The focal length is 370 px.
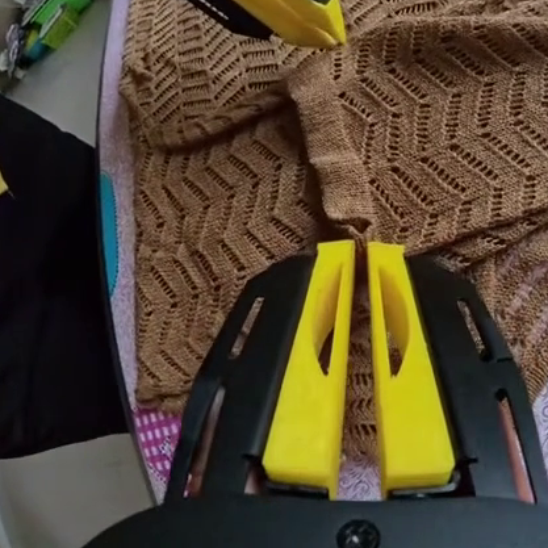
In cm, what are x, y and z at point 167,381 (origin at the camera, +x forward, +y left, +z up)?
(21.1, 6.4, -6.2)

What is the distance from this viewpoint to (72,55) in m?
1.689

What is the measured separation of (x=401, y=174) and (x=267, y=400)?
0.433 ft

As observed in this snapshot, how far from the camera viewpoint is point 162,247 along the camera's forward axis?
22.7cm

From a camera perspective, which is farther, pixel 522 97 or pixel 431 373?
pixel 522 97

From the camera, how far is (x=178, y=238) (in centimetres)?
22.4

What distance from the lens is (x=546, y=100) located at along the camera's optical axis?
0.436 ft

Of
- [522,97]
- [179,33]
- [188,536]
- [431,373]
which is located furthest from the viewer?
[179,33]

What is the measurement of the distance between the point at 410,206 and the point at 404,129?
4.2cm

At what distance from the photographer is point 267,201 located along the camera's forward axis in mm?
199

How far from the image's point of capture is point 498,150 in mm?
143

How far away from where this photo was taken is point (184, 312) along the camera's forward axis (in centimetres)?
21.6

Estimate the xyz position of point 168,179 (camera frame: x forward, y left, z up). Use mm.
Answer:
(235, 70, 60)

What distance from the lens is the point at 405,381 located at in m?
0.072

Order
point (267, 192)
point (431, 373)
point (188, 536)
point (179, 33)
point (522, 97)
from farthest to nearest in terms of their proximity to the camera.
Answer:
point (179, 33), point (267, 192), point (522, 97), point (431, 373), point (188, 536)

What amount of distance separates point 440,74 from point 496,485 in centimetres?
18.5

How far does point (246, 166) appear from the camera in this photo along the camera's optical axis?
8.30 inches

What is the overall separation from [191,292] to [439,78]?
0.180 metres

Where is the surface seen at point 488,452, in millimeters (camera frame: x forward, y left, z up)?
(56, -38, -34)

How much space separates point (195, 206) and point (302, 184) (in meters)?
0.071

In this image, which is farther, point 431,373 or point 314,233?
point 314,233

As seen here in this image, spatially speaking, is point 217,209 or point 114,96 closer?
point 217,209

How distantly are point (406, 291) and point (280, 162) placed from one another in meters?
0.130
